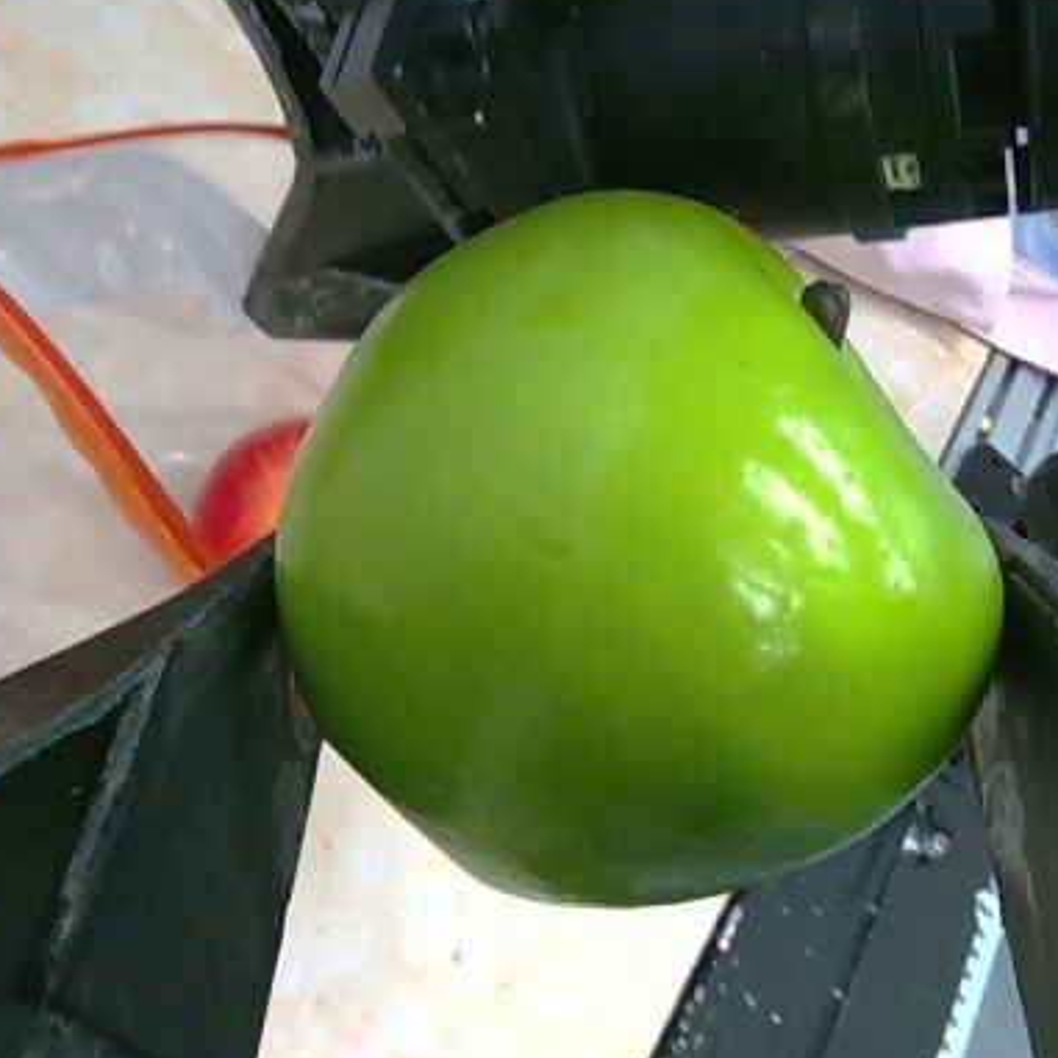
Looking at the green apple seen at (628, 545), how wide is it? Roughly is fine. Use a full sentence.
The real-world width of the green apple seen at (628, 545) is close to 7 cm.

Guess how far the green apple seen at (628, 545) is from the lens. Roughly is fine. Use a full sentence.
Relative to the camera, the green apple seen at (628, 545) sits at a depth of 10 cm.

